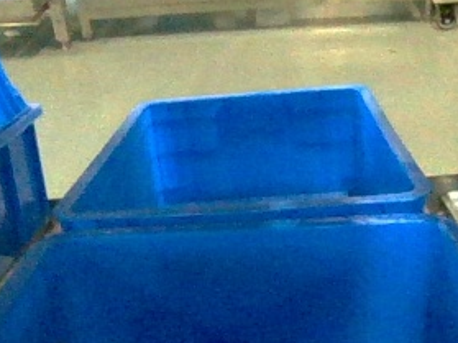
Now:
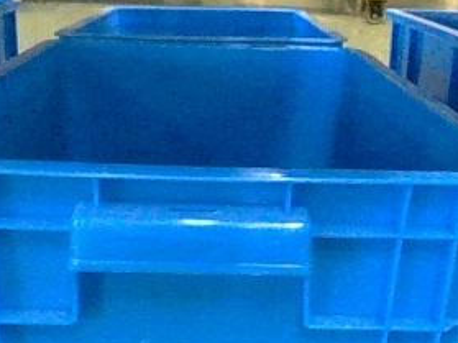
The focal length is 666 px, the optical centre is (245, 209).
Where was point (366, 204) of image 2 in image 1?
out of view
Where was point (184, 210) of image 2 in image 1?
out of view
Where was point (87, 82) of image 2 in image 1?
[96, 284]
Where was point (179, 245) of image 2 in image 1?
out of view
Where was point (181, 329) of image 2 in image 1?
out of view
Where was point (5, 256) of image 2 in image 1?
out of view
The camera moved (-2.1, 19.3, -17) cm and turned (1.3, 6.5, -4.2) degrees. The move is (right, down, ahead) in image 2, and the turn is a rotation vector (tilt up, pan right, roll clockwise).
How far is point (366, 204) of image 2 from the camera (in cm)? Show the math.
In image 1: out of view, so can't triangulate
Estimated depth ≈ 29.1 cm
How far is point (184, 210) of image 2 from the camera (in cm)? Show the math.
In image 1: out of view, so can't triangulate
Estimated depth ≈ 28.3 cm
